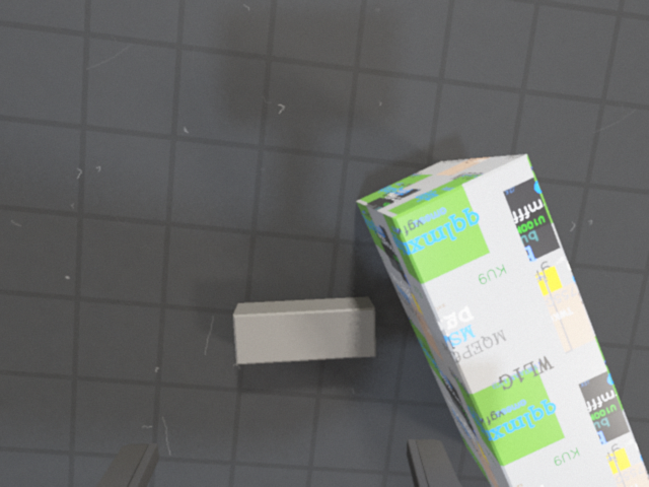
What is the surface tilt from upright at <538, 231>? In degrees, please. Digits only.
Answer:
90
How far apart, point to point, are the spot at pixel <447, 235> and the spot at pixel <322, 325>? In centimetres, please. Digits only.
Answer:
8.1
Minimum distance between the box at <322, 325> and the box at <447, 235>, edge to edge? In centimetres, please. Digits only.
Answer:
1.3
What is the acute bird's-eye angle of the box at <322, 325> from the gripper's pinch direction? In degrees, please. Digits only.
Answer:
1
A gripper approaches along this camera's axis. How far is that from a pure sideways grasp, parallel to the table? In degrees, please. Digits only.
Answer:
81
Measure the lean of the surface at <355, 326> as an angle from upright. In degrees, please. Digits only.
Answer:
90
